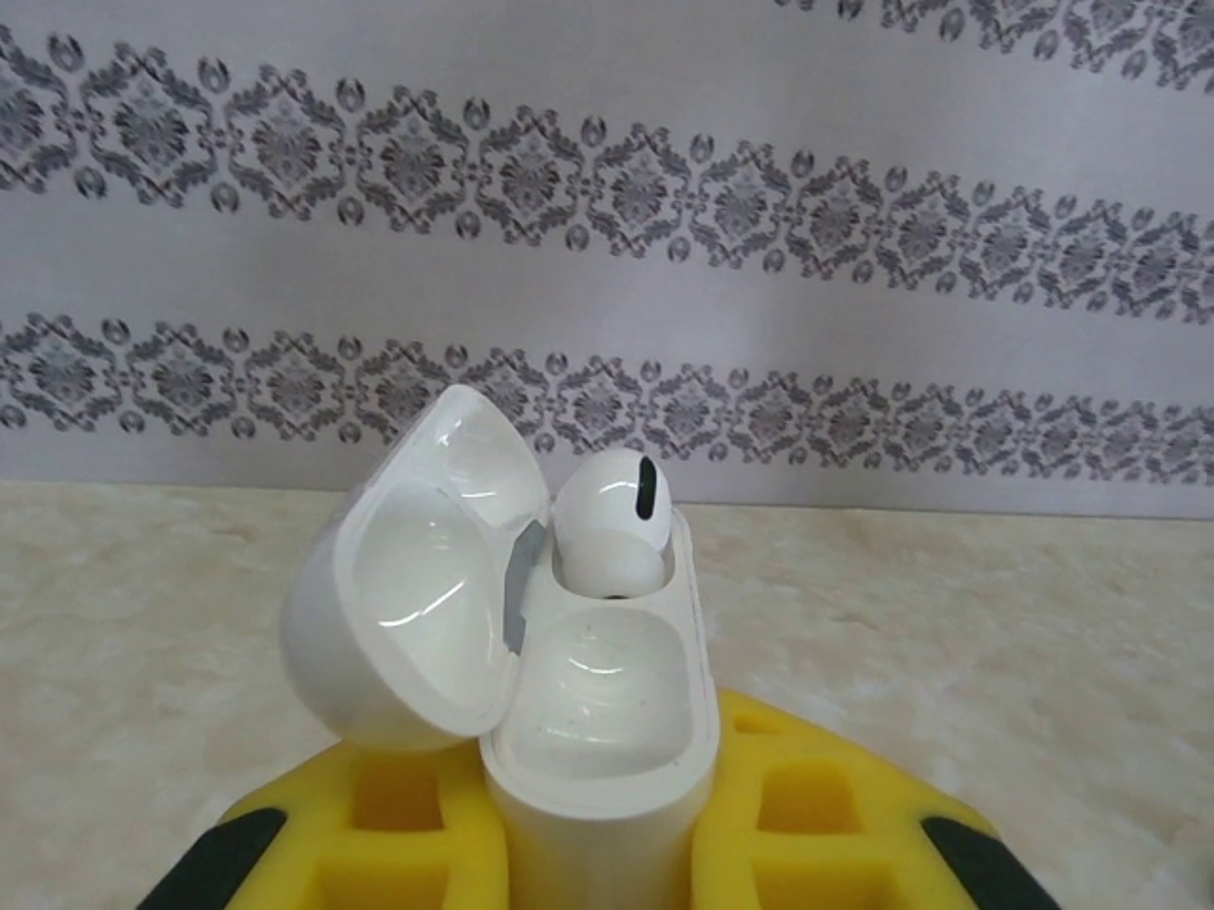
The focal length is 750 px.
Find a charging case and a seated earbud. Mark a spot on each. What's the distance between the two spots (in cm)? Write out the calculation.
Charging case: pixel (437, 634), depth ~ 6.6 cm
Seated earbud: pixel (613, 507), depth ~ 9.0 cm
Offset across the image ~ 1.9 cm
Depth offset = 9.0 - 6.6 = 2.4 cm
Distance = sqrt(offset across the image**2 + depth offset**2) = sqrt(1.9**2 + 2.4**2) = 3.1 cm
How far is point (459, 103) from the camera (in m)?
0.367
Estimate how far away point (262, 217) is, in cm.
37.9
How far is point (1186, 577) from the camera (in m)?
0.553
